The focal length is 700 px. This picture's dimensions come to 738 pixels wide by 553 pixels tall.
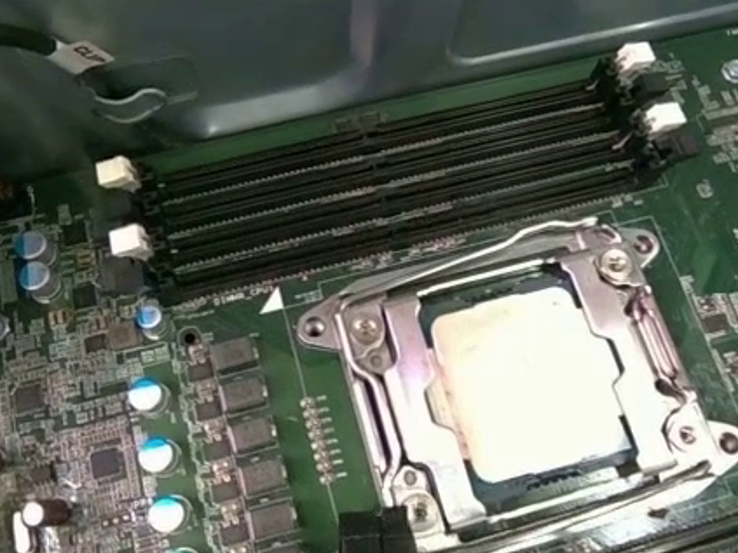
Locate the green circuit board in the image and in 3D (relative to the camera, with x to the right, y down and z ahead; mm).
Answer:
[96,424], at (-68, 37, 171)

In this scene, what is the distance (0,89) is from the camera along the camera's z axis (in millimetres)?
158

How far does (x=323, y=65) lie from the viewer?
0.19 meters

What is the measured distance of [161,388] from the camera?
0.17 metres

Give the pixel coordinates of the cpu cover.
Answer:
(374, 372)

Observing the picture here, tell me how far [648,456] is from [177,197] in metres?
0.14

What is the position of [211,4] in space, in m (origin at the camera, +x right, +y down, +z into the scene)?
(-0.036, -0.063, 0.157)

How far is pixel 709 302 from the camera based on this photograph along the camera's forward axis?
19.2 cm

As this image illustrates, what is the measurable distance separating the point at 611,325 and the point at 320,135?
0.10 meters

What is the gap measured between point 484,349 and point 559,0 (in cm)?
9.7

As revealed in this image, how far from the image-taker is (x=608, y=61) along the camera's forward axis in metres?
0.20

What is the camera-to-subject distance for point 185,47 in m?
0.17

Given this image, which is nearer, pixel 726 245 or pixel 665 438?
pixel 665 438

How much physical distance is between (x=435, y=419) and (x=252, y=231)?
69 millimetres

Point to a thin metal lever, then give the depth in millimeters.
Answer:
[653, 327], 183 millimeters

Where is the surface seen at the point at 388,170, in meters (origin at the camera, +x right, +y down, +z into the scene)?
(0.005, -0.030, 0.195)

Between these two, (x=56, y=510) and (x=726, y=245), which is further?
(x=726, y=245)

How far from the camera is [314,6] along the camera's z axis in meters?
0.17

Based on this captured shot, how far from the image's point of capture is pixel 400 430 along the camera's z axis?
0.17 metres

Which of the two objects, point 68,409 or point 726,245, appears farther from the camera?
point 726,245
